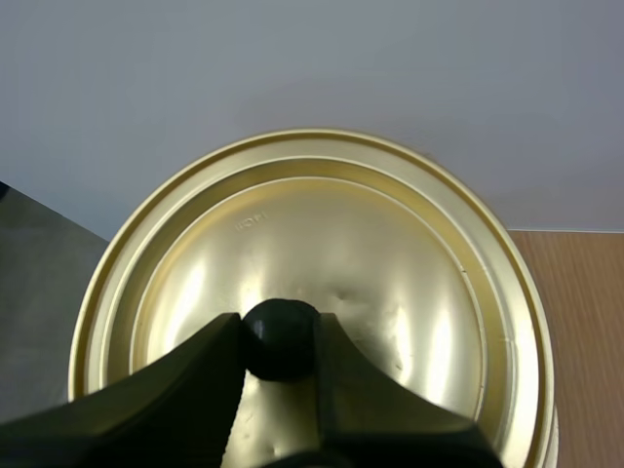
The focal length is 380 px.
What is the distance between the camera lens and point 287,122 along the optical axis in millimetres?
226

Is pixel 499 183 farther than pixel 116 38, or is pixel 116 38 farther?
pixel 499 183

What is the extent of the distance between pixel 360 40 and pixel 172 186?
0.344 feet

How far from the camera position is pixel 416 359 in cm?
13.7

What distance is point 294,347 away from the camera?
0.383 ft

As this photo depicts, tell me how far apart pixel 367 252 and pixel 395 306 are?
24mm

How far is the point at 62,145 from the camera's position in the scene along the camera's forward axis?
288mm

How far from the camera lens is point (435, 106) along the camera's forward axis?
0.196 meters

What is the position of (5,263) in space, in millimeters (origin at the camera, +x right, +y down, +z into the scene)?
(-1281, 125, 1534)

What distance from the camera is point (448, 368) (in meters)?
0.134

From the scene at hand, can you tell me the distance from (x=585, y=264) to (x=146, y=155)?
1.080 ft

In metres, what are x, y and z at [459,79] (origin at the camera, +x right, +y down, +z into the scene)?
(0.066, -0.073, 0.178)

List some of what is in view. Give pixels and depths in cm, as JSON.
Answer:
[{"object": "wooden tabletop", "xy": [575, 323], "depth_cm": 25.1}, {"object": "gold lid", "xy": [341, 245], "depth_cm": 15.5}]

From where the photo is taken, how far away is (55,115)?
0.253 metres

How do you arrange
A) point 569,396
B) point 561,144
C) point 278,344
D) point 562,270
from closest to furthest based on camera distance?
point 278,344
point 561,144
point 569,396
point 562,270

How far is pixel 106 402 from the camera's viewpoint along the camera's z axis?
0.219 ft

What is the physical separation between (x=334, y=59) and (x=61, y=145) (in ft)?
0.764

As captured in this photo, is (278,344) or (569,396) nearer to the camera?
(278,344)
